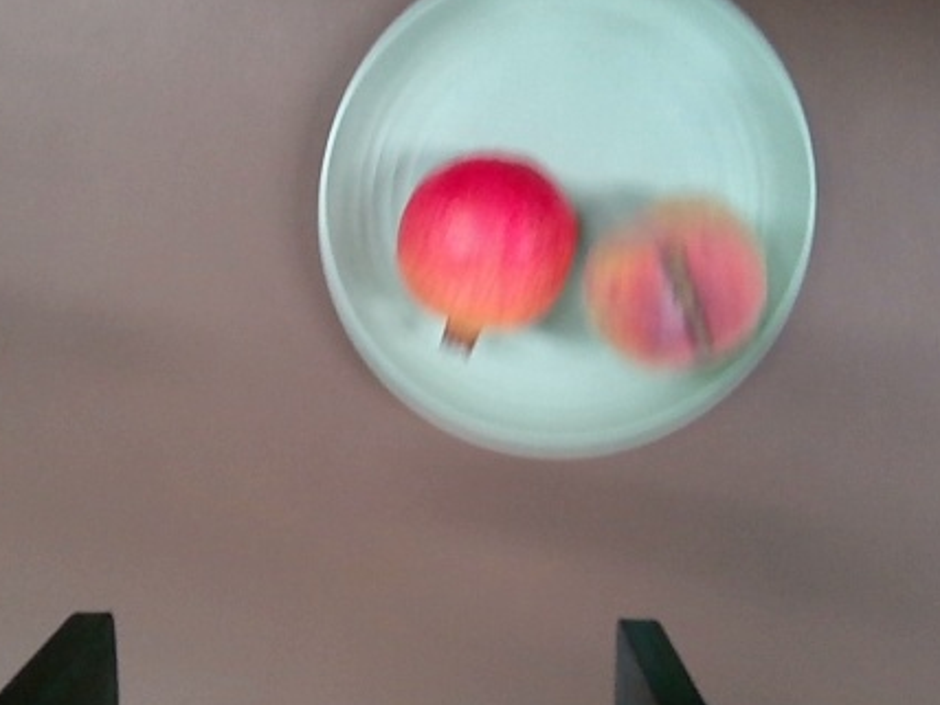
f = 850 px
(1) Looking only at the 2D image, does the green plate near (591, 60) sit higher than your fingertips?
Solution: Yes.
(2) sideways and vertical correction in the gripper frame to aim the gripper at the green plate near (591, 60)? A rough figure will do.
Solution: Right: 9 centimetres and up: 16 centimetres.
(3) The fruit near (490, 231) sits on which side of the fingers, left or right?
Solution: Right.
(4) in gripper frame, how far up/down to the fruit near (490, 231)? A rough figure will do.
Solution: Up: 8 centimetres.
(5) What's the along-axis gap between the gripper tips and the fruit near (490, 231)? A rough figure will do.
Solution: 21 centimetres.
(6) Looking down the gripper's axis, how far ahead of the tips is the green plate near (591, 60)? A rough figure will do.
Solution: 25 centimetres.
